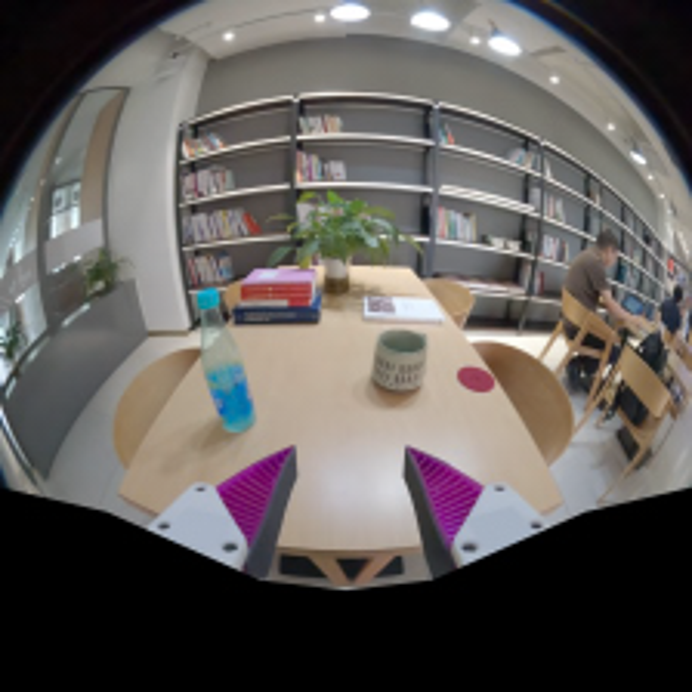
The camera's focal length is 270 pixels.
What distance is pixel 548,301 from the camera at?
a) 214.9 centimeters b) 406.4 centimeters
a

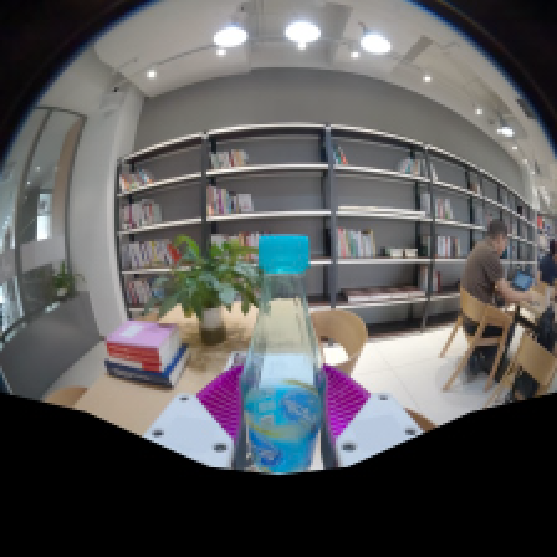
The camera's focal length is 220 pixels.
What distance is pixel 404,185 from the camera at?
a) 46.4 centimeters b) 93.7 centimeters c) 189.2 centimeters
c

